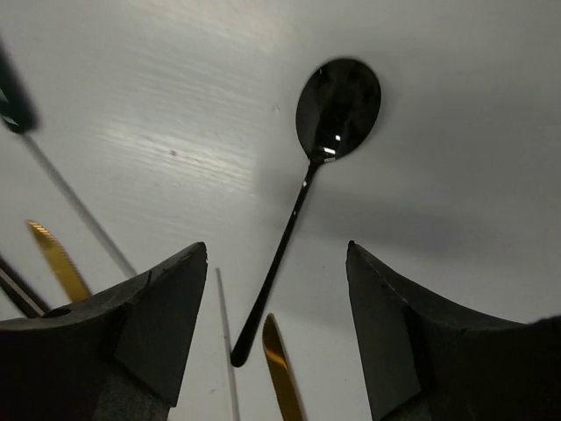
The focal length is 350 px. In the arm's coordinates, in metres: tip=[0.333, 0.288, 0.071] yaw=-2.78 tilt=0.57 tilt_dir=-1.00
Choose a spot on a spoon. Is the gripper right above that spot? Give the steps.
Spoon: pixel (339, 101)
Where the gripper would land: (291, 211)
Gap right in the image ≈ 0.025 m
Gap up in the image ≈ 0.061 m
Image right, in the arm's axes = (cos(yaw), sin(yaw)) = (cos(-2.78), sin(-2.78)) = (-0.935, -0.354)
Image up, in the arm's axes = (-sin(yaw), cos(yaw)) = (0.354, -0.935)
Move = gap right * image right + gap up * image up = 0.025 * (-0.935, -0.354) + 0.061 * (0.354, -0.935) = (-0.002, -0.066) m
Goal = tip + move = (0.333, 0.288) + (-0.002, -0.066) = (0.331, 0.222) m
Distance to move = sqrt((-0.002)^2 + (-0.066)^2) = 0.066 m
Lined up (within 0.02 m)? 0.066 >= 0.02, so no
